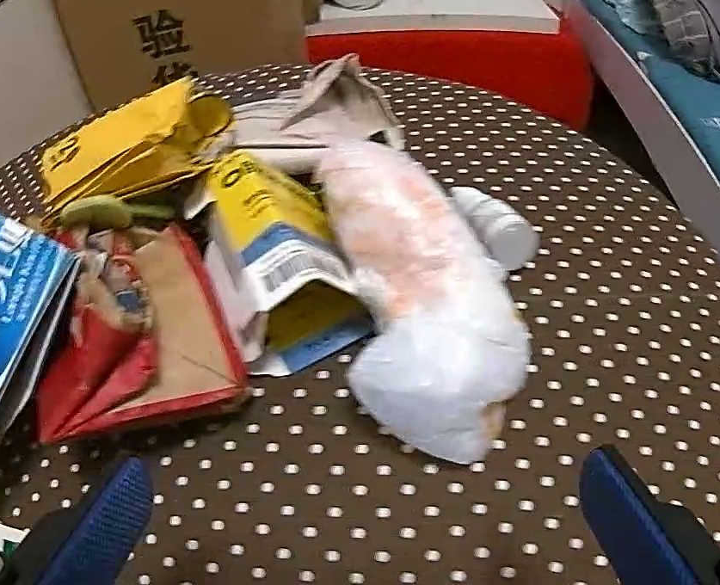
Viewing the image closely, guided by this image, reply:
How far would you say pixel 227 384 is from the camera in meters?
0.185

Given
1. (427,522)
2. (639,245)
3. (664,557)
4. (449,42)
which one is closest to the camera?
(664,557)

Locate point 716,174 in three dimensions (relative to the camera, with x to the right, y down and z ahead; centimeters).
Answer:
(62.3, -21.1, 76.0)

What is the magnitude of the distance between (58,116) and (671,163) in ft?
4.148

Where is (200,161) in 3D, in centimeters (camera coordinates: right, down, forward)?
(-7.5, -6.2, 23.8)

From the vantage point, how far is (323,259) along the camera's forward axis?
199 mm

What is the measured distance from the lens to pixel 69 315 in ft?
0.608

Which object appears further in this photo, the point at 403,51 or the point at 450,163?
the point at 403,51

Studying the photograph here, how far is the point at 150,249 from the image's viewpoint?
23.0 centimetres

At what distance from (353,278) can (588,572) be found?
0.139 m

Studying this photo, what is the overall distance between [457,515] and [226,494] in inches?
3.35

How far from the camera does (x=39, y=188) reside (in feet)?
1.082

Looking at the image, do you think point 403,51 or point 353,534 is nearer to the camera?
point 353,534

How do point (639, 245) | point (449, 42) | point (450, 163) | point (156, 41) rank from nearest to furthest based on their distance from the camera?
point (639, 245), point (450, 163), point (156, 41), point (449, 42)

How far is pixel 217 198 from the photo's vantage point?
0.750 feet

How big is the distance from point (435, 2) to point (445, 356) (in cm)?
143.5

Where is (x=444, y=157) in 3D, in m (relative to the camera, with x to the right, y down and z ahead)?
(0.050, -0.080, 0.306)

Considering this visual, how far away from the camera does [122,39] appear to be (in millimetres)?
910

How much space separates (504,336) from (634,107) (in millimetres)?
1156

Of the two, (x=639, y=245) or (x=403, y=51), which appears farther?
(x=403, y=51)

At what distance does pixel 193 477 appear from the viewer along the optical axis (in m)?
0.189

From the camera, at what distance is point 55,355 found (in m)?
0.182

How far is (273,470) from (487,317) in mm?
97
